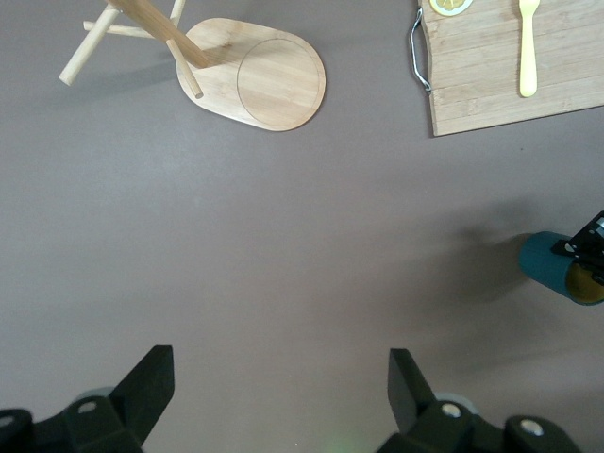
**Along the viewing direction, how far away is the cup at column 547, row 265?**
19.3 inches

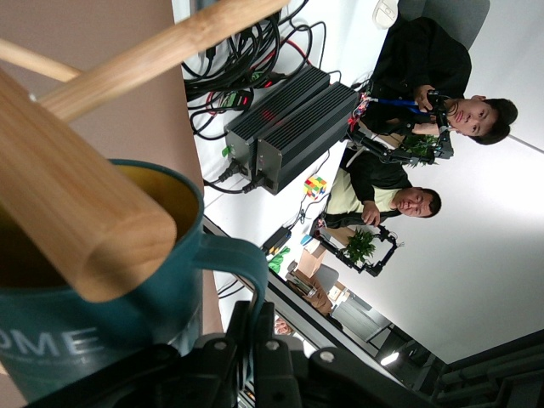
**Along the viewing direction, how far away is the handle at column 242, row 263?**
4.7 inches

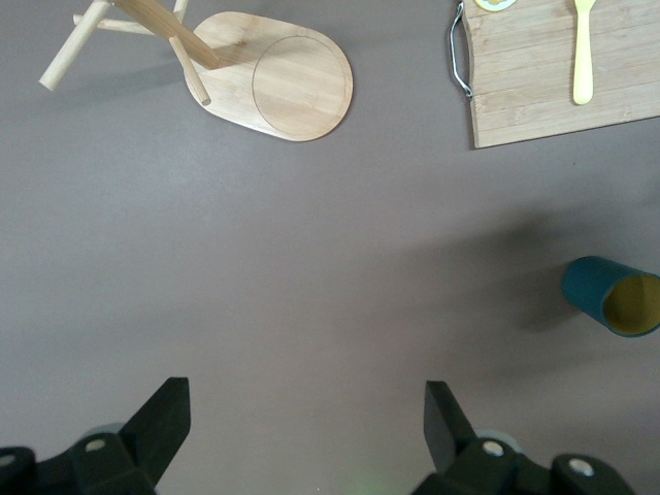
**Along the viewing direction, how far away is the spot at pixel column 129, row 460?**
3.9 inches

